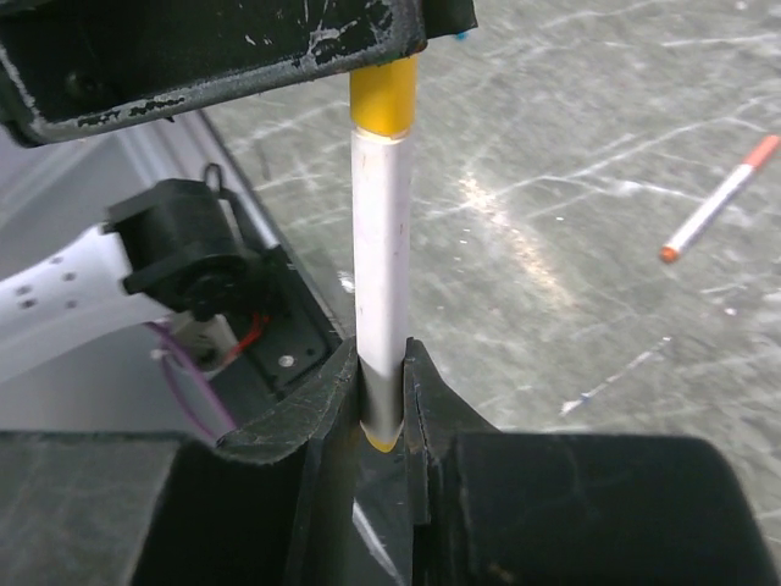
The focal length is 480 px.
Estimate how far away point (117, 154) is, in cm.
52.2
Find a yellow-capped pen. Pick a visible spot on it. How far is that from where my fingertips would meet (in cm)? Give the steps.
Where the fingertips would meet: at (382, 350), depth ≈ 14.9 cm
Yellow-capped pen: at (381, 90), depth ≈ 8.8 cm
Ahead = object depth - fingertip depth = 8.8 - 14.9 = -6.1 cm
Right of the fingertips ≈ 0.2 cm
Down from the fingertips ≈ -5.5 cm
Total distance = sqrt(ahead^2 + right^2 + down^2) = sqrt((-6.1)^2 + 0.2^2 + (-5.5)^2) = 8.2 cm
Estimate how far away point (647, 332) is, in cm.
36.5
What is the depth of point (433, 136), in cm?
43.7
